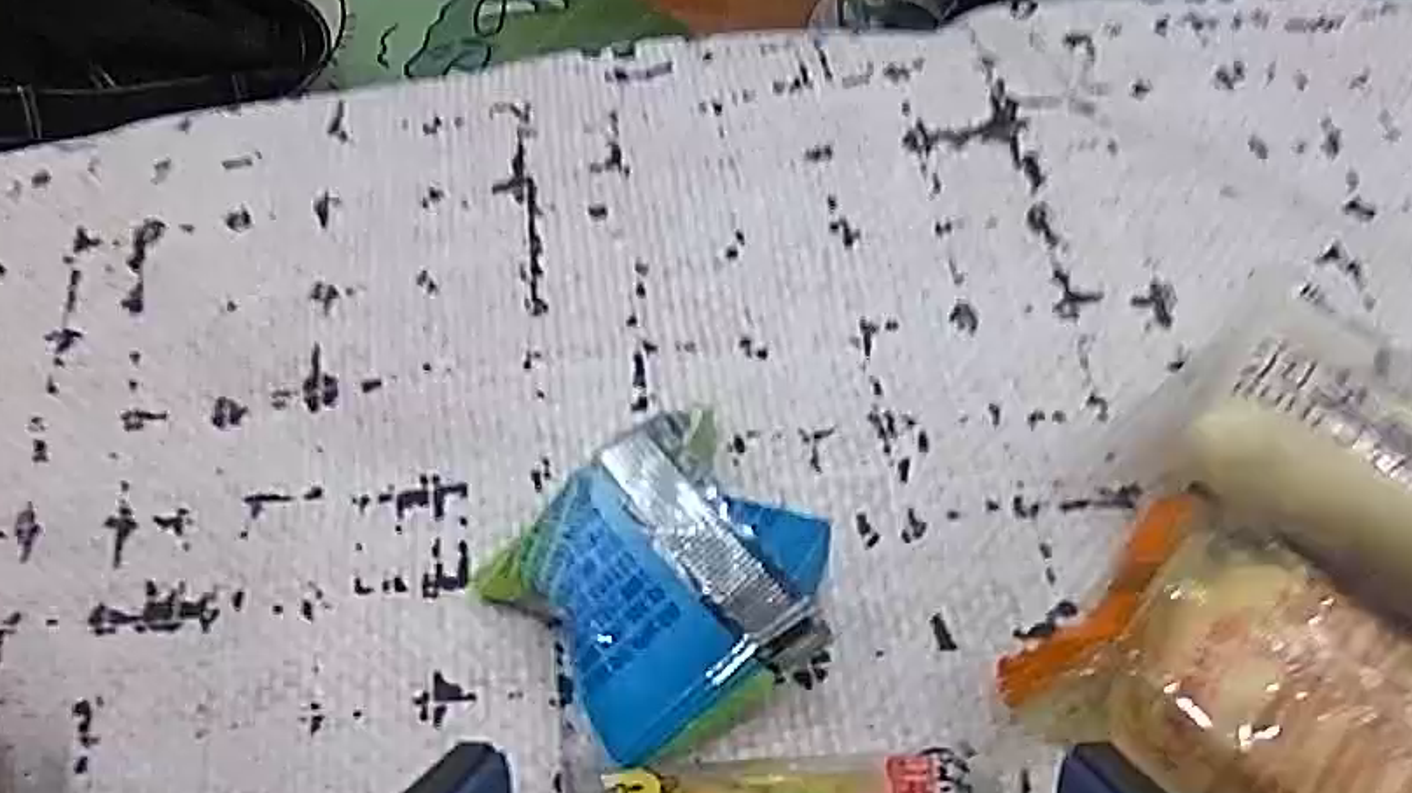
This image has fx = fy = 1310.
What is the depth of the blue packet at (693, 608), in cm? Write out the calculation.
Actual size ≈ 4.3 cm
Edges: (578, 468), (764, 695)
Size in the image = √((764 − 578)² + (695 − 468)²) = 293 px
Distance from the camera = focal length × actual size ÷ size in the image = 1310 × 4.3 ÷ 293 = 19.2 cm
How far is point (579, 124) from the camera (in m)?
0.266
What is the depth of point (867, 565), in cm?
21.3
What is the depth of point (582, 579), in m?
0.188
